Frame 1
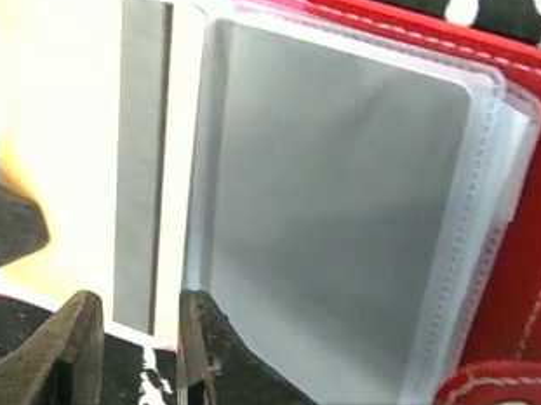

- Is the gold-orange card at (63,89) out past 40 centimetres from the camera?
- no
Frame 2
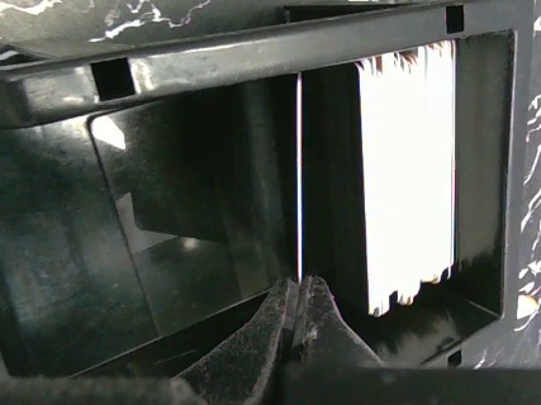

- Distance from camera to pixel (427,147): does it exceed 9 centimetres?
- yes
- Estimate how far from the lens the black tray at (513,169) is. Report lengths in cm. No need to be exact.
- 18 centimetres
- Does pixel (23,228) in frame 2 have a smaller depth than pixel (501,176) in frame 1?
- no
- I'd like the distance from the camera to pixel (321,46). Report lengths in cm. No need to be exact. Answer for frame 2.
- 13 centimetres
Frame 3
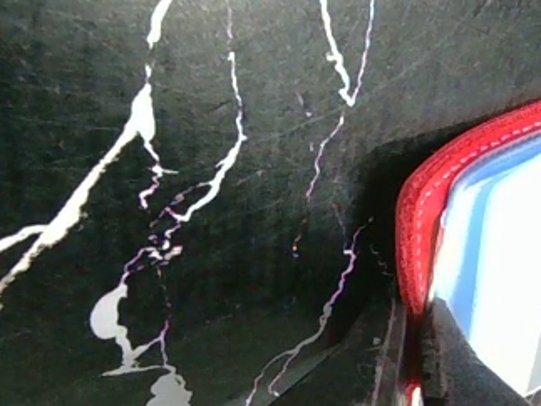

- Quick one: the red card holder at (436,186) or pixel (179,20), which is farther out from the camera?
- the red card holder at (436,186)
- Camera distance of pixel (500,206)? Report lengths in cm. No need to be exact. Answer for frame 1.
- 13 centimetres
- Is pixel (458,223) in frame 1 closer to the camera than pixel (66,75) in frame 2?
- no
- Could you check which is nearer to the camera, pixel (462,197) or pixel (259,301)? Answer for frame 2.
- pixel (462,197)
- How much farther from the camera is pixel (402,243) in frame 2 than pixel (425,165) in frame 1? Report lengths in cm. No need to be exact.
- 5 centimetres
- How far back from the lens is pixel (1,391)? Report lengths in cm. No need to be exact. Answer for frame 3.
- 11 centimetres
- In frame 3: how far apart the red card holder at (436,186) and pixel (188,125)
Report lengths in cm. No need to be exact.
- 5 centimetres
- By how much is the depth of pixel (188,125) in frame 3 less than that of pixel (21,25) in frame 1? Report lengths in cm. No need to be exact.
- 7 centimetres
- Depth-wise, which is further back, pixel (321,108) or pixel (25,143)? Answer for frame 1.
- pixel (25,143)
